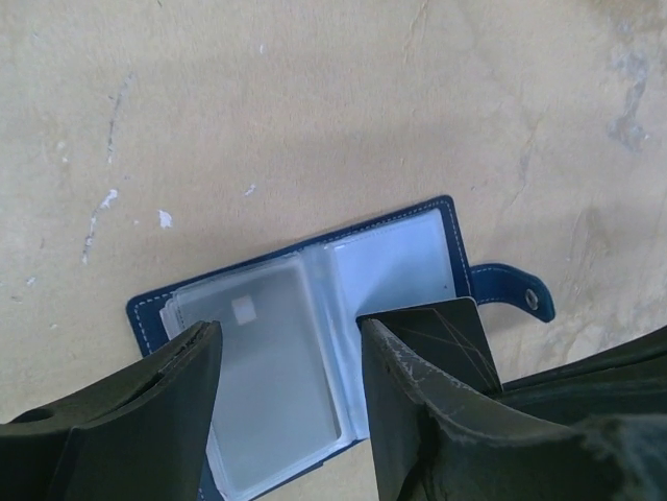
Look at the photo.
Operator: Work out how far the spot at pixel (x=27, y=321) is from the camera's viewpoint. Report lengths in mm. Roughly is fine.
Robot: 160mm
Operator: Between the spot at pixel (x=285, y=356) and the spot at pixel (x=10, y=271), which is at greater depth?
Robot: the spot at pixel (x=285, y=356)
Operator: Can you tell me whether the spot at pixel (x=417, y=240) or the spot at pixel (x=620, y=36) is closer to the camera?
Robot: the spot at pixel (x=417, y=240)
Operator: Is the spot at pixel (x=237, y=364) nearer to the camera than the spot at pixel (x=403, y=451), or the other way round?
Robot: the spot at pixel (x=403, y=451)
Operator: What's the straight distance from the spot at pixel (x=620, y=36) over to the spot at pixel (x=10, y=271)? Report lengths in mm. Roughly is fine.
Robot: 332mm
